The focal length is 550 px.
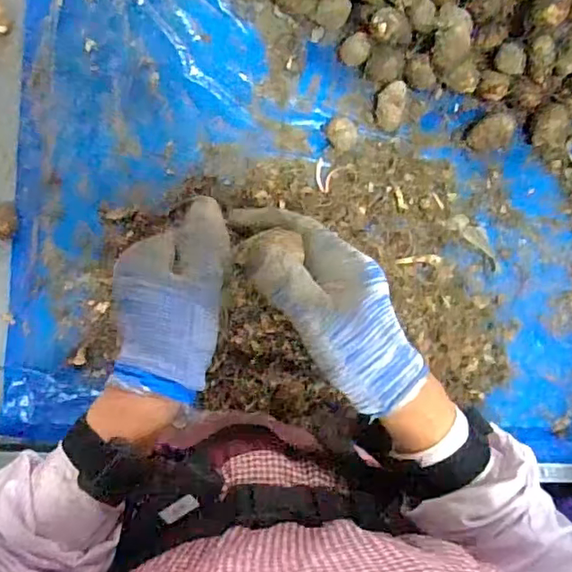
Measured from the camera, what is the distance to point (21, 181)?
57.8 centimetres

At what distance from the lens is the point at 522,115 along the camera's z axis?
64.5 centimetres

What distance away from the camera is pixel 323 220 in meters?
0.597

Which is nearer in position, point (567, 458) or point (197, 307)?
point (197, 307)

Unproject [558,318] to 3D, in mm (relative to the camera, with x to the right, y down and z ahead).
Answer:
(320, 38, 646)

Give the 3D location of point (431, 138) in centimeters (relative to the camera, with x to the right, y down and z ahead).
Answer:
(17.1, -17.3, 64.7)

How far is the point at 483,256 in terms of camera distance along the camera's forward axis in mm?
643

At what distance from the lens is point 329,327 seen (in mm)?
343

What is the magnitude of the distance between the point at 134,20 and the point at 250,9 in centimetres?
13.0

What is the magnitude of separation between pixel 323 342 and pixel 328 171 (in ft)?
1.059

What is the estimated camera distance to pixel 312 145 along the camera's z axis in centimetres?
62.5

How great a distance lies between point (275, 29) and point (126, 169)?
9.29 inches

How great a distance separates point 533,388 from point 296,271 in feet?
1.421

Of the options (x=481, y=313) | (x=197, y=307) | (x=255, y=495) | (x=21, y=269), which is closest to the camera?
(x=197, y=307)

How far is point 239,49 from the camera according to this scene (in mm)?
623

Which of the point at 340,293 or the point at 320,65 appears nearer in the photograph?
the point at 340,293

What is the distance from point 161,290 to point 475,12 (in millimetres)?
497

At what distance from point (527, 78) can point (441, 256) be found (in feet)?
0.740

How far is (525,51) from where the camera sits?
0.611m

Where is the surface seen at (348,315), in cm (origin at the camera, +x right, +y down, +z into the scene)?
(3.9, 1.9, 34.4)

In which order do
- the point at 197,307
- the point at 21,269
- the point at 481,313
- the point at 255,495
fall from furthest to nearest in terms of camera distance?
the point at 481,313 > the point at 21,269 > the point at 255,495 > the point at 197,307

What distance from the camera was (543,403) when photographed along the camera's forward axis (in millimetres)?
638

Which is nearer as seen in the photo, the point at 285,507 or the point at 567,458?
the point at 285,507
